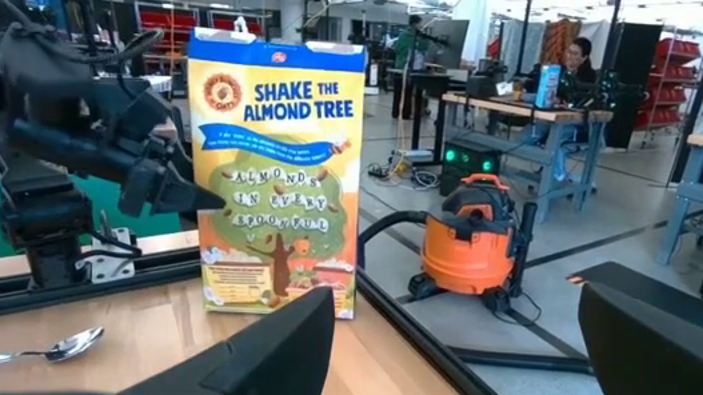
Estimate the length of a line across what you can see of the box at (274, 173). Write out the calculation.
Real span ≈ 18.8 cm
Opposite edges: (195, 170), (358, 177)
Span in pixels = √((358 - 195)² + (177 - 170)²) = 163 px
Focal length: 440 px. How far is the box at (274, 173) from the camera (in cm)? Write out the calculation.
Distance = focal length × real span / span in pixels = 440 × 18.8 / 163 = 50.7 cm
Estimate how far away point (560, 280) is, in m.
2.54
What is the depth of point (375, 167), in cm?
439.2
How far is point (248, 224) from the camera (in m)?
0.52
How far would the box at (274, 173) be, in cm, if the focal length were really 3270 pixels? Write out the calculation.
Distance = focal length × real span / span in pixels = 3270 × 18.8 / 163 = 377.2 cm
